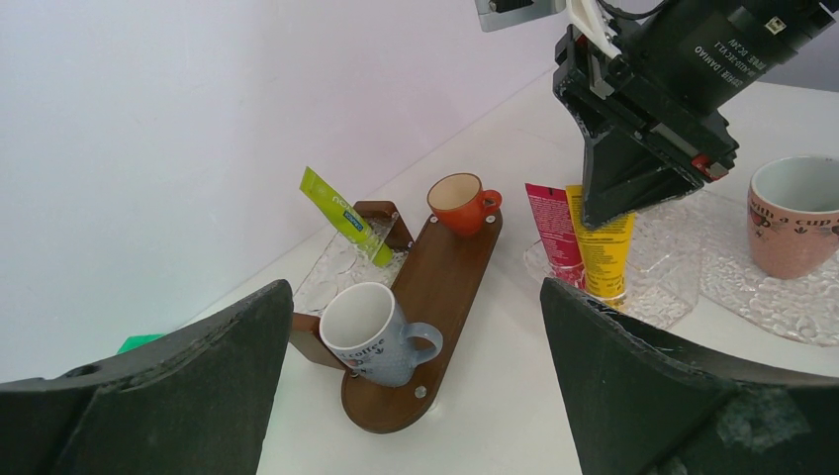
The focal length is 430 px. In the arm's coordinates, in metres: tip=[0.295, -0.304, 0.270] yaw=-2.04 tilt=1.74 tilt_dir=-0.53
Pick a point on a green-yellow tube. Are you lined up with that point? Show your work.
Green-yellow tube: at (341, 213)
Where the gripper would land if lowered vertically: below the picture
Error right in the picture ~ -0.144 m
Error up in the picture ~ 0.284 m
Picture right, in the arm's axes = (cos(yaw), sin(yaw)) = (cos(-2.04), sin(-2.04)) = (-0.452, -0.892)
Picture up, in the arm's axes = (-sin(yaw), cos(yaw)) = (0.892, -0.452)
Move = error right * picture right + error up * picture up = -0.144 * (-0.452, -0.892) + 0.284 * (0.892, -0.452) = (0.318, 0.000) m
Goal = tip + move = (0.295, -0.304) + (0.318, 0.000) = (0.613, -0.304) m
Distance to move = sqrt(0.318**2 + 0.000**2) = 0.318 m
Lined up (within 0.02 m)? 0.318 >= 0.02, so no
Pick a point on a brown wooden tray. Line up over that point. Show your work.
Brown wooden tray: at (445, 287)
Where the gripper would land if lowered vertically: below the picture
Error right in the picture ~ -0.051 m
Error up in the picture ~ 0.218 m
Picture right, in the arm's axes = (cos(yaw), sin(yaw)) = (cos(-2.04), sin(-2.04)) = (-0.452, -0.892)
Picture up, in the arm's axes = (-sin(yaw), cos(yaw)) = (0.892, -0.452)
Move = error right * picture right + error up * picture up = -0.051 * (-0.452, -0.892) + 0.218 * (0.892, -0.452) = (0.218, -0.053) m
Goal = tip + move = (0.295, -0.304) + (0.218, -0.053) = (0.513, -0.357) m
Distance to move = sqrt(0.218**2 + (-0.053)**2) = 0.224 m
Already lined up (within 0.02 m)? 0.224 >= 0.02, so no
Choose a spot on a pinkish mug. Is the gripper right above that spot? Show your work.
Pinkish mug: at (792, 213)
Where the gripper would land if lowered vertically: below the picture
Error right in the picture ~ 0.231 m
Error up in the picture ~ 0.142 m
Picture right, in the arm's axes = (cos(yaw), sin(yaw)) = (cos(-2.04), sin(-2.04)) = (-0.452, -0.892)
Picture up, in the arm's axes = (-sin(yaw), cos(yaw)) = (0.892, -0.452)
Move = error right * picture right + error up * picture up = 0.231 * (-0.452, -0.892) + 0.142 * (0.892, -0.452) = (0.022, -0.270) m
Goal = tip + move = (0.295, -0.304) + (0.022, -0.270) = (0.317, -0.574) m
Distance to move = sqrt(0.022**2 + (-0.270)**2) = 0.271 m
Lined up (within 0.02 m)? 0.271 >= 0.02, so no
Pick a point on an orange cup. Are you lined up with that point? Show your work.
Orange cup: at (460, 204)
Where the gripper would land if lowered vertically: below the picture
Error right in the picture ~ -0.015 m
Error up in the picture ~ 0.297 m
Picture right, in the arm's axes = (cos(yaw), sin(yaw)) = (cos(-2.04), sin(-2.04)) = (-0.452, -0.892)
Picture up, in the arm's axes = (-sin(yaw), cos(yaw)) = (0.892, -0.452)
Move = error right * picture right + error up * picture up = -0.015 * (-0.452, -0.892) + 0.297 * (0.892, -0.452) = (0.272, -0.121) m
Goal = tip + move = (0.295, -0.304) + (0.272, -0.121) = (0.567, -0.425) m
Distance to move = sqrt(0.272**2 + (-0.121)**2) = 0.298 m
Lined up (within 0.02 m)? 0.298 >= 0.02, so no
